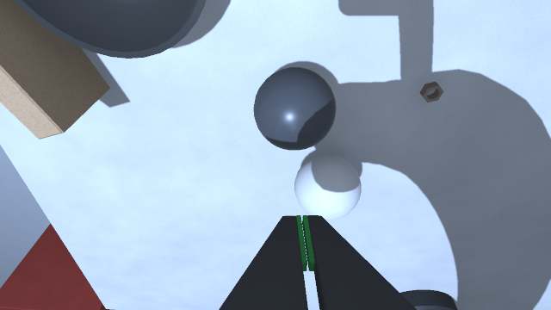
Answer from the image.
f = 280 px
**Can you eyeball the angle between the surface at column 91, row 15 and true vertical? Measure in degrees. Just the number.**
39

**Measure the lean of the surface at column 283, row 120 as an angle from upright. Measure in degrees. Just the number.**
67

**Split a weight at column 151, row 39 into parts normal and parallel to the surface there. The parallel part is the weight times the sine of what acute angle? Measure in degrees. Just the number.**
63

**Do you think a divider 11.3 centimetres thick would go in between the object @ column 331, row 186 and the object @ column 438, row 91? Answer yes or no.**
no

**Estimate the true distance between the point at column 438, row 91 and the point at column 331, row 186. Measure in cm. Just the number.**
8.0

